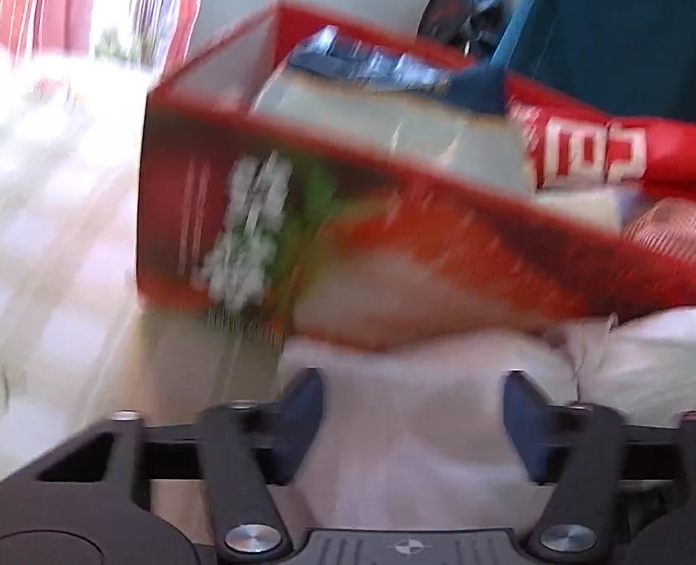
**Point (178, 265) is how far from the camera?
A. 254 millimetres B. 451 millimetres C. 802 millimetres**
A

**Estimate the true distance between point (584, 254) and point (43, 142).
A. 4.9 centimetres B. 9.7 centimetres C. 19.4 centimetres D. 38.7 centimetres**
D

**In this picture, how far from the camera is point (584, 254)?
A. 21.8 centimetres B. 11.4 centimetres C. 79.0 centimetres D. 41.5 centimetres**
A

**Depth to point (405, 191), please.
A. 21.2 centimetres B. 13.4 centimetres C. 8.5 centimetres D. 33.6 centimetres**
A

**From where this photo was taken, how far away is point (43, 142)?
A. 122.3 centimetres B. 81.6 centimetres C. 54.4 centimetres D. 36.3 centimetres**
D

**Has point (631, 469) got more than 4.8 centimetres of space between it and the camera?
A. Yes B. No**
A

